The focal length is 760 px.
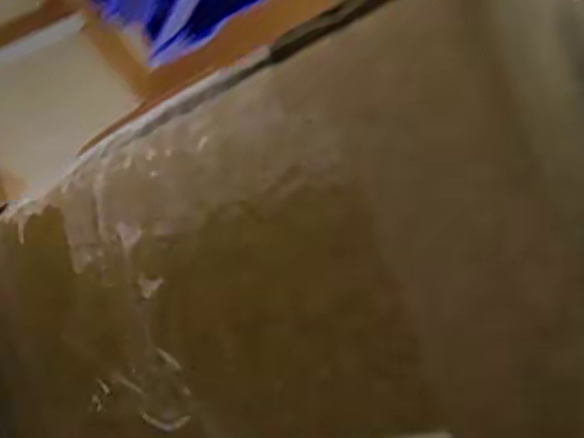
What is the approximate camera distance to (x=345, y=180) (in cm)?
6.4

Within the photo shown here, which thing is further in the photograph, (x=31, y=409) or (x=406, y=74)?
(x=31, y=409)

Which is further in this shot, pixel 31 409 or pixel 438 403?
pixel 31 409

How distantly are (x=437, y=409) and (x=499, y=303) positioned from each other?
1.0 centimetres

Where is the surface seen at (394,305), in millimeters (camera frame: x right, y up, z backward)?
(8, -7, -63)

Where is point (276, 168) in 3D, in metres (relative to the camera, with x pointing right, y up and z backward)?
(-0.002, 0.004, -0.066)

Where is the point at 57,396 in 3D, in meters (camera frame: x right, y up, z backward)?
(-0.027, -0.021, -0.084)

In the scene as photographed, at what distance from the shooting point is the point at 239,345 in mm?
71

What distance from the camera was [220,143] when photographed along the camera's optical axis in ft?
0.227

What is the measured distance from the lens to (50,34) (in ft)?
2.180

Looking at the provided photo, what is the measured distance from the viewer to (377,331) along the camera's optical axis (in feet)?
0.211

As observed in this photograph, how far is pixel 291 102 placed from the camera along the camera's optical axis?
65mm

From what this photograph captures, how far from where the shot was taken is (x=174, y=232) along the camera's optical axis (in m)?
0.072

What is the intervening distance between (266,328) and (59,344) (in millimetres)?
28

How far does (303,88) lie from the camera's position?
0.065 metres

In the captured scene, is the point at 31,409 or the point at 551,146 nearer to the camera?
the point at 551,146

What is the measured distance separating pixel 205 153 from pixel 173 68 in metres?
0.638

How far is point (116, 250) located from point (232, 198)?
1.6 cm

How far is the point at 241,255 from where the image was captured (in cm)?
6.9
